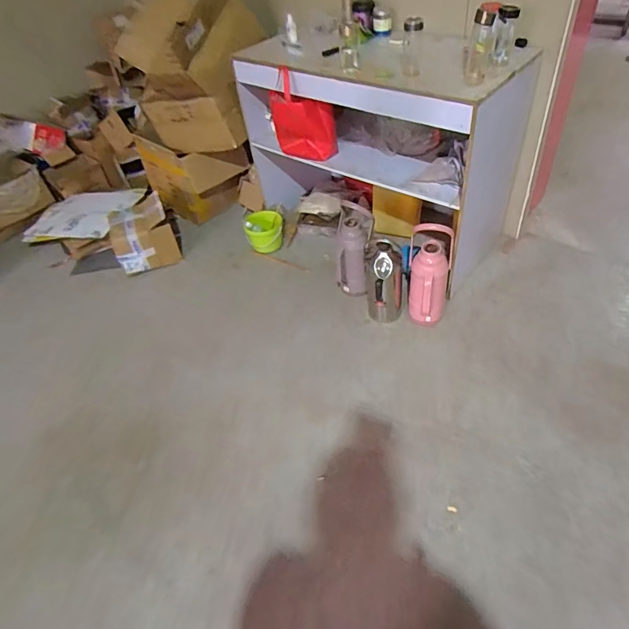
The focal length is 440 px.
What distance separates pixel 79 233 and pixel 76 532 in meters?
1.365

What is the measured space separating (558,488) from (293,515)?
0.836 metres

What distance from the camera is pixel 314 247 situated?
228.1 centimetres

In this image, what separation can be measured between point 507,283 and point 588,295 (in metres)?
0.339

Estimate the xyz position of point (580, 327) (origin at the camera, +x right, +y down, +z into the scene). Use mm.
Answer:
(1094, 53, 1737)

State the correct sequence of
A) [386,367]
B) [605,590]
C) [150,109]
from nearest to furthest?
[605,590] < [386,367] < [150,109]

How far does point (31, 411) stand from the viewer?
1.720m

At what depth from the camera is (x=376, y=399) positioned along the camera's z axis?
5.348ft

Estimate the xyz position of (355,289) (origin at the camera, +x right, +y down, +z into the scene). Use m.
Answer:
(0.186, -0.111, 1.935)

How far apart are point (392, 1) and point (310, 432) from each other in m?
1.831

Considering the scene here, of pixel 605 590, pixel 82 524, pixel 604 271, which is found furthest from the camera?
pixel 604 271

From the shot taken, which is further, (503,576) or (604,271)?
(604,271)

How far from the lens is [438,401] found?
1594mm

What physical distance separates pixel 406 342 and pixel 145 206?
1443 millimetres

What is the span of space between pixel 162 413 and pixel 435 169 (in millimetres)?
1410

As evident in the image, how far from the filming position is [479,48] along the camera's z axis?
1.396 meters

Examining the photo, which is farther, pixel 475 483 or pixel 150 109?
pixel 150 109

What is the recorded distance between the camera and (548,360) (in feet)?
5.432

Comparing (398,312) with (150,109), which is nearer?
(398,312)

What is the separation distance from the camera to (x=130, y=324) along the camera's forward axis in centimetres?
192.5

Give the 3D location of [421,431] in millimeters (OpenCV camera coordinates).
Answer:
(373, 403, 1520)

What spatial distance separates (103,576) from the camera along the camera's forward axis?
1.366 meters

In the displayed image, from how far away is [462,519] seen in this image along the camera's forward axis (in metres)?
1.311
